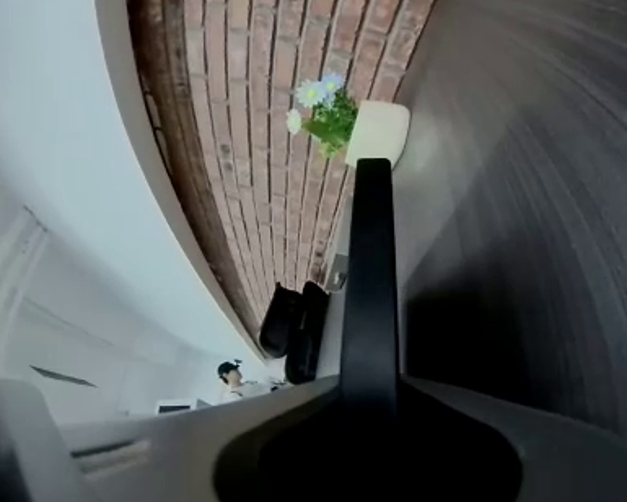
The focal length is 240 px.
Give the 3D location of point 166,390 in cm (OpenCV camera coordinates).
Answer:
(-244.8, 217.4, 356.8)

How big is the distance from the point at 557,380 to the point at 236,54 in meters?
0.715

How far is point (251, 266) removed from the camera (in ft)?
4.382

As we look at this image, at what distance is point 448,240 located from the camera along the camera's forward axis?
157 mm

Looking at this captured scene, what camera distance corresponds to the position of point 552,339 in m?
0.058

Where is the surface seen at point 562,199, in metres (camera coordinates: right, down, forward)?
(0.095, -0.021, 0.064)

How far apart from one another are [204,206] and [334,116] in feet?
2.654

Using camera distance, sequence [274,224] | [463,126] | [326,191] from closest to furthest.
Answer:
[463,126] → [326,191] → [274,224]

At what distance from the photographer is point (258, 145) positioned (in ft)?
2.294

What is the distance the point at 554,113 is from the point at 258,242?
111.0cm

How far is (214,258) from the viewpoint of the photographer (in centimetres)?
134.5

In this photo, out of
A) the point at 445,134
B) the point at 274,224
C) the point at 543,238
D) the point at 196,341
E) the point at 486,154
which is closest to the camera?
the point at 543,238

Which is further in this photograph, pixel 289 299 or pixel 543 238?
pixel 289 299

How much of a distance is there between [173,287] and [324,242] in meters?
1.054

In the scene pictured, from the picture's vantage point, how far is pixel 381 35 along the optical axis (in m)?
0.390

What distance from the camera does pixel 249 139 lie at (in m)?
0.686

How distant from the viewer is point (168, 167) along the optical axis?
841 mm

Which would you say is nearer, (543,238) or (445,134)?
(543,238)

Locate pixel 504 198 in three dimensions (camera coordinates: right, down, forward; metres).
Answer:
(0.098, -0.029, 0.102)

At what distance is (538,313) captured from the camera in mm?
68

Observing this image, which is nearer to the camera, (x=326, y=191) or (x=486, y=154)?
(x=486, y=154)

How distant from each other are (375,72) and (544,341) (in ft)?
1.910

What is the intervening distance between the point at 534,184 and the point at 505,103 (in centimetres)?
6.8
